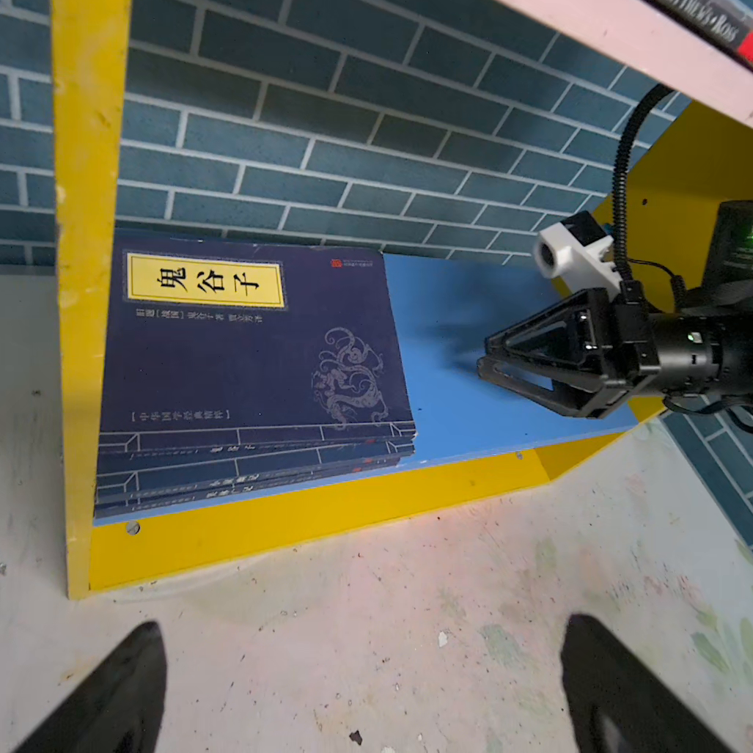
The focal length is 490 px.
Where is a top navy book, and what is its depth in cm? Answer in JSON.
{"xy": [251, 336], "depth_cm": 29.4}
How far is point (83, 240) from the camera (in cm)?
12.2
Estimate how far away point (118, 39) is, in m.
0.091
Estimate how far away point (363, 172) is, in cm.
54.6
